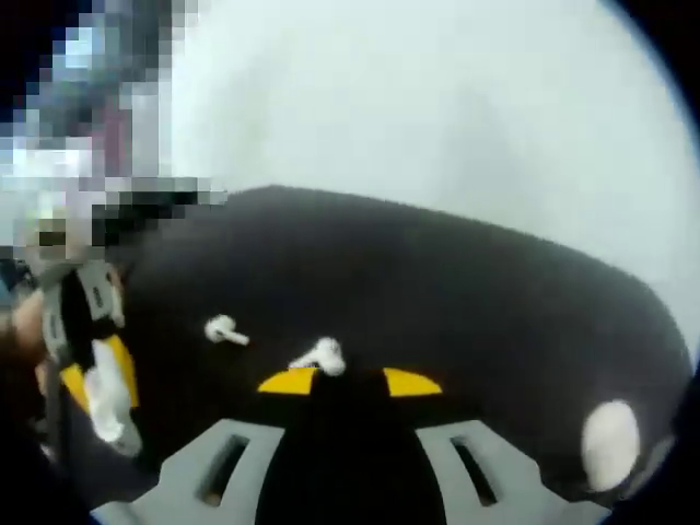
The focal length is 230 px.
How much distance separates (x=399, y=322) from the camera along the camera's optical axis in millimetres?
166

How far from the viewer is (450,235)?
0.331m

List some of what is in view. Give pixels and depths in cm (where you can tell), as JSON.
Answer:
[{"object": "earphone", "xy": [321, 356], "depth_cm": 13.3}, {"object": "closed white case", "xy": [609, 439]}]

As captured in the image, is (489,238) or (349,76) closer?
(489,238)

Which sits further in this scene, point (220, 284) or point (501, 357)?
point (220, 284)

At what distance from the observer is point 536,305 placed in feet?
0.566

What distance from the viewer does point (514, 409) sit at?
0.292 feet

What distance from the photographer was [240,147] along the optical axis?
2.476 ft

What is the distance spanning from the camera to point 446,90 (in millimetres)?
343

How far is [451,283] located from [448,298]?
26mm

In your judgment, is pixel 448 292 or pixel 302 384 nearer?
pixel 302 384

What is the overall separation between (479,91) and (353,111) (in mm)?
300

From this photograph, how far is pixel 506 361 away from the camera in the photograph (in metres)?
0.123

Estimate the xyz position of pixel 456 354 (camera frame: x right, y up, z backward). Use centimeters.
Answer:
(7.1, -6.1, -13.4)

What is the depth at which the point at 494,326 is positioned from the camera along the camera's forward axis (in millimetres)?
155

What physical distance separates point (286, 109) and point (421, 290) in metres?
0.669

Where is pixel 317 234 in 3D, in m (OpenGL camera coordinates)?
(-0.046, 0.040, -0.320)

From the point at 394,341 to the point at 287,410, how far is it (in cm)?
9.9
